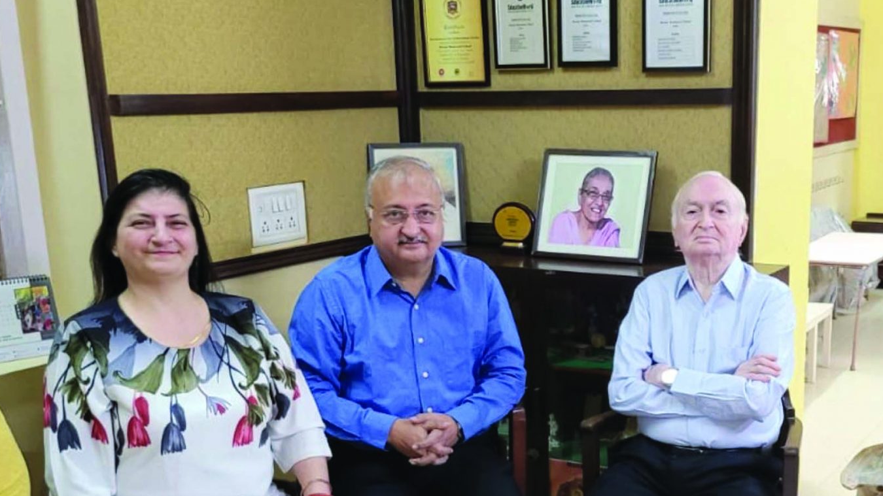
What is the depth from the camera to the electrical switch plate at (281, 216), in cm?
318.6
